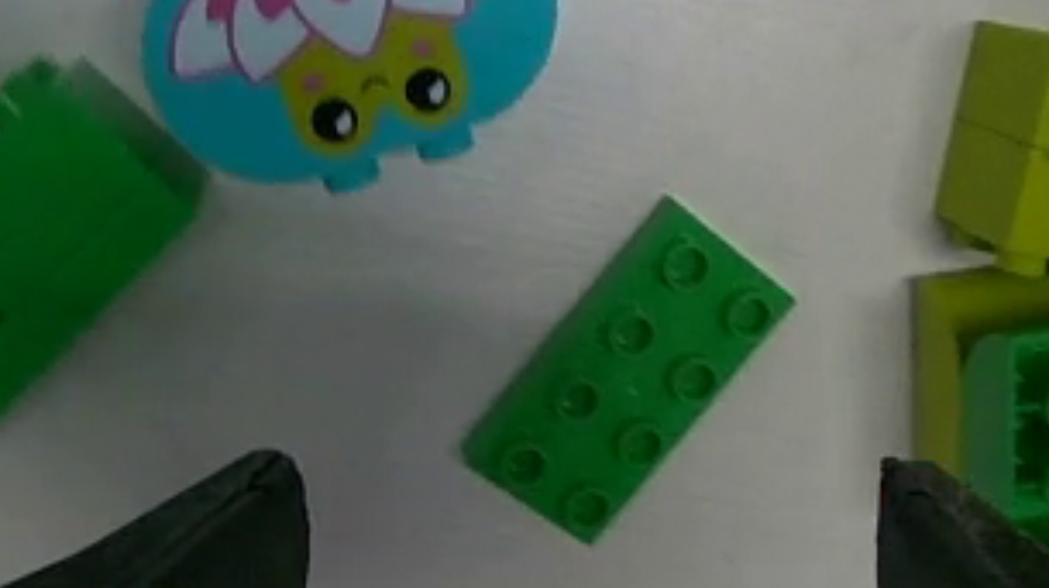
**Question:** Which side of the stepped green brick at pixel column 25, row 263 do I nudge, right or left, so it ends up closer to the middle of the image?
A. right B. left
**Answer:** B. left

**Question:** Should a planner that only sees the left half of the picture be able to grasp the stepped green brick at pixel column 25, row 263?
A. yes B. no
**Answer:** A. yes

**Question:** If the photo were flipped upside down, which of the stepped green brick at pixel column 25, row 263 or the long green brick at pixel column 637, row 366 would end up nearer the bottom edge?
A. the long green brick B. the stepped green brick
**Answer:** B. the stepped green brick

